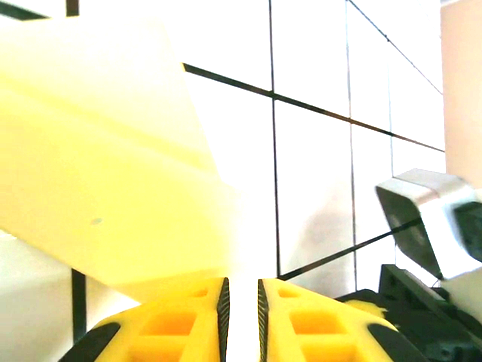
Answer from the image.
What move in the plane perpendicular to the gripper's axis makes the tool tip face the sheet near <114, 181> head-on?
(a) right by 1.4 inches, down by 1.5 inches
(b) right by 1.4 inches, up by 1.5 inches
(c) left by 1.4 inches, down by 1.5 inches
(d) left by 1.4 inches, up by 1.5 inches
d
